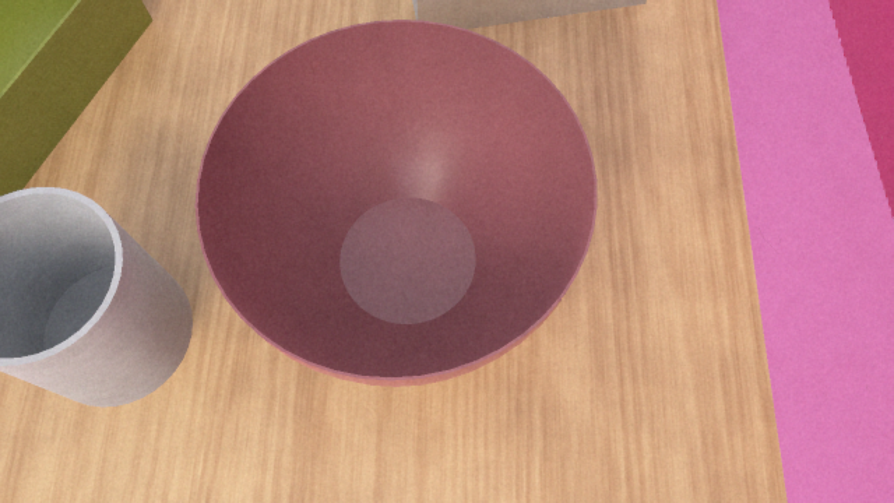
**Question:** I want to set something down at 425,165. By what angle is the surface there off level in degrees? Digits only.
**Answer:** 46

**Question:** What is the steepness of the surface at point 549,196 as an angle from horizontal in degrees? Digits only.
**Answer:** 63

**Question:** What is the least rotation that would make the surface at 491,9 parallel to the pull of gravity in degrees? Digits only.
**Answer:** 0

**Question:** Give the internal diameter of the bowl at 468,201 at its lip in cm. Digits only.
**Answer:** 17.2

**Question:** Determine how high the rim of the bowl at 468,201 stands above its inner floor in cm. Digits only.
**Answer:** 9.2

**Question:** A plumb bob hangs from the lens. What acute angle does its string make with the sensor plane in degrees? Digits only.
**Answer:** 68

